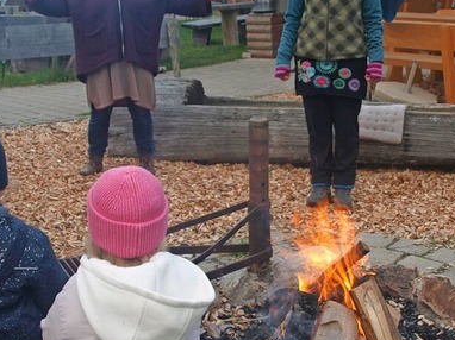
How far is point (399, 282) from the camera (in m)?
4.273
